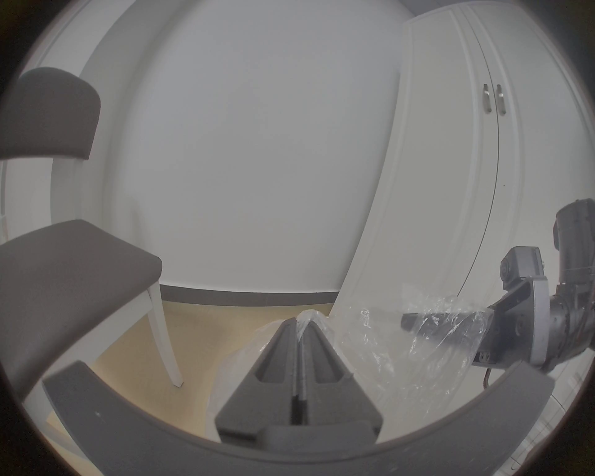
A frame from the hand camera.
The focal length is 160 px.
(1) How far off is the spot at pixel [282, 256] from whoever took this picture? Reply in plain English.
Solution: The image puts the spot at pixel [282, 256] at a depth of 755 millimeters.
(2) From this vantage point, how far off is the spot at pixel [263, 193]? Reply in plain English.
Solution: From where the picture was taken, the spot at pixel [263, 193] is about 627 millimeters away.
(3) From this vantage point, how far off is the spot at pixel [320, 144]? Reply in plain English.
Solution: The spot at pixel [320, 144] is at a depth of 641 millimeters.
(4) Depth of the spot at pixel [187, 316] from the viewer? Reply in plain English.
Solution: The estimated depth of the spot at pixel [187, 316] from the camera is 572 millimeters.
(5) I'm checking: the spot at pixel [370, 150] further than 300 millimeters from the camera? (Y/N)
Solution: Y
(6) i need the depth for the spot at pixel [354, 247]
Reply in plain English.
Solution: In this image, the depth of the spot at pixel [354, 247] is roughly 912 millimeters.
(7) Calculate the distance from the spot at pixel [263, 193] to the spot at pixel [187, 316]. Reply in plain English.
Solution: The vector from the spot at pixel [263, 193] to the spot at pixel [187, 316] has a length of 632 millimeters.
